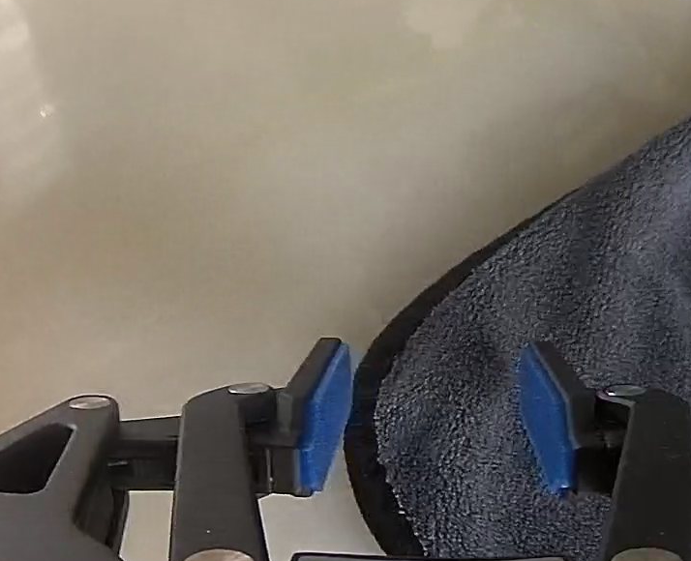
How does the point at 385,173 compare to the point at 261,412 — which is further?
the point at 385,173

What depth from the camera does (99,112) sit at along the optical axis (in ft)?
0.792

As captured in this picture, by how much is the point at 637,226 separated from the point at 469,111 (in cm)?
6.6

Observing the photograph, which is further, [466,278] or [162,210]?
[162,210]

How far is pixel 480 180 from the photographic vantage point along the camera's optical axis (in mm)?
210

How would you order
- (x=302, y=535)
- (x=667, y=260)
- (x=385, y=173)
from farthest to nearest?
(x=385, y=173) > (x=667, y=260) > (x=302, y=535)

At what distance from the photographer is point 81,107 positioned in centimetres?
24.4

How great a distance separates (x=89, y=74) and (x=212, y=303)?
0.375 ft

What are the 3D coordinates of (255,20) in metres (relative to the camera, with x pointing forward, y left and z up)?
(0.256, 0.035, 0.096)

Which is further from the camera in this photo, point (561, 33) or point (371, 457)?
point (561, 33)

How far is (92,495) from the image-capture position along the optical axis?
0.246 ft

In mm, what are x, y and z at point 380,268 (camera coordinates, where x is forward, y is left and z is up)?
(199, -10, 3)

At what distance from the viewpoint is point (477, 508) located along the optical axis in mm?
163

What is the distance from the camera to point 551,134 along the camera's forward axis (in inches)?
8.48

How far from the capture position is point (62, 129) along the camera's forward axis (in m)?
0.240

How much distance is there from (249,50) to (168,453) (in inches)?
7.50

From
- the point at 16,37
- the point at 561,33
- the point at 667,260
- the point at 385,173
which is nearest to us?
the point at 667,260

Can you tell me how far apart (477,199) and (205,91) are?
0.102 metres

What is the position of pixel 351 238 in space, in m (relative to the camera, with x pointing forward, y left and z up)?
(0.205, -0.002, 0.012)

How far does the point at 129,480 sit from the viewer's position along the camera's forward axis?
88 millimetres

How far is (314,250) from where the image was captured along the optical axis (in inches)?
8.03

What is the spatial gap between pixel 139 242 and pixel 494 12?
0.148 meters

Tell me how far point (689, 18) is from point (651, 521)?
23.3cm
